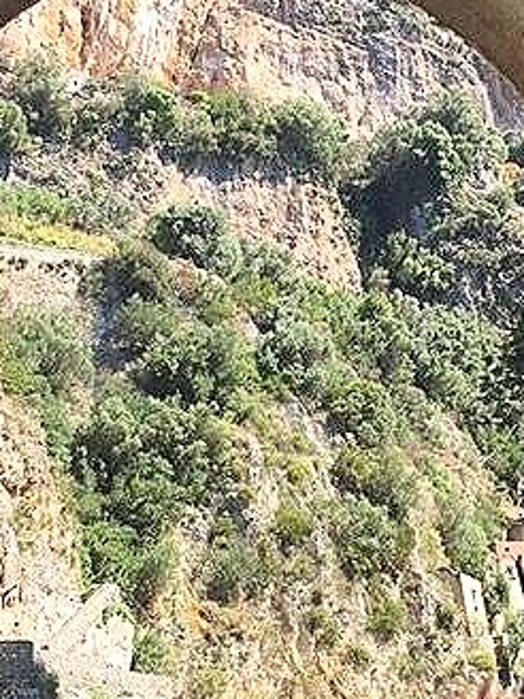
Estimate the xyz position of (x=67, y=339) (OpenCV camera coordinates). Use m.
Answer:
(-5.34, -0.27, 38.33)

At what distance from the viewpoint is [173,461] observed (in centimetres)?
3566

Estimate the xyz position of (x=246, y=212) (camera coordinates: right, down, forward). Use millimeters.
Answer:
(-604, -5237, 52692)

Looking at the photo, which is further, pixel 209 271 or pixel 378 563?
pixel 209 271

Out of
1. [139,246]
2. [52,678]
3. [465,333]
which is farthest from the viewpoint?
[465,333]

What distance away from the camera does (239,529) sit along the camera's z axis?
117ft

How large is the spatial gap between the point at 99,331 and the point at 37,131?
1269 centimetres

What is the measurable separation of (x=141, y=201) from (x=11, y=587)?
25251 mm

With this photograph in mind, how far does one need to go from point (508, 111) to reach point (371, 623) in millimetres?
38107

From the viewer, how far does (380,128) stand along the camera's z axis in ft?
201

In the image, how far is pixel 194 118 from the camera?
173ft

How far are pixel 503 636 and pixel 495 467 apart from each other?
896 cm

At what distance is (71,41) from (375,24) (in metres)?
16.2

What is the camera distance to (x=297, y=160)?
55.0 m

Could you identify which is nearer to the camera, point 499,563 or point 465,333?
point 499,563

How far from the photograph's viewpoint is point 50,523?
31109 mm

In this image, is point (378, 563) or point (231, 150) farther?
point (231, 150)

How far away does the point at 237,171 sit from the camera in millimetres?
53469

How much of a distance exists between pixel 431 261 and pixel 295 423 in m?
17.2

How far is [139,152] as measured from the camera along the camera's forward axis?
1999 inches

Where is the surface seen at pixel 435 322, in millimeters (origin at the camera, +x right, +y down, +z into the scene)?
(6625, -1016, 52588)

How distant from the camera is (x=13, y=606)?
87.4ft

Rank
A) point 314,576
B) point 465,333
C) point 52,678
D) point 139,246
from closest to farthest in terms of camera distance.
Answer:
point 52,678 < point 314,576 < point 139,246 < point 465,333
